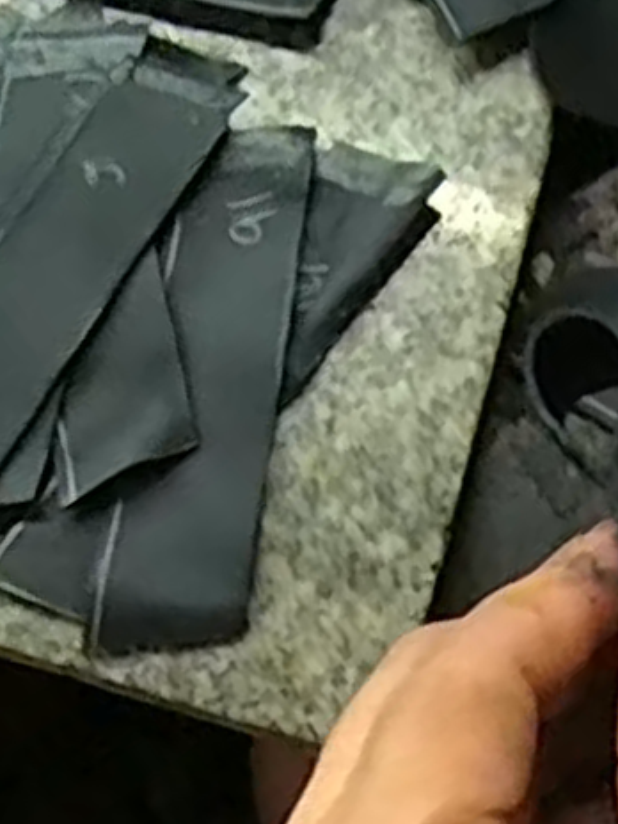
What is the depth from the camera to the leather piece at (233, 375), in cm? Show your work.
Edges: (240, 132), (163, 650)
Real span across the line of sight ≈ 11.2 cm
Span in the image = √((240 − 163)² + (650 − 132)²) = 524 px
Focal length ≈ 1280 px
Depth = focal length × real span / span in the image = 1280 × 11.2 / 524 = 27.4 cm
